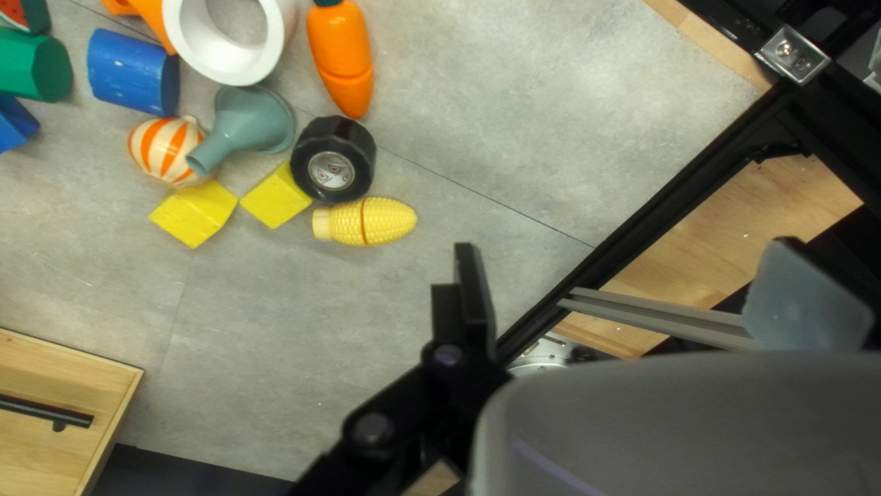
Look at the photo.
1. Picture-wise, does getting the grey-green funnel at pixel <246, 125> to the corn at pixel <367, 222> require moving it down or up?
down
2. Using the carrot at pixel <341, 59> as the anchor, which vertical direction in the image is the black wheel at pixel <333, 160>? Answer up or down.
down
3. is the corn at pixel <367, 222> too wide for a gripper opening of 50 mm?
no
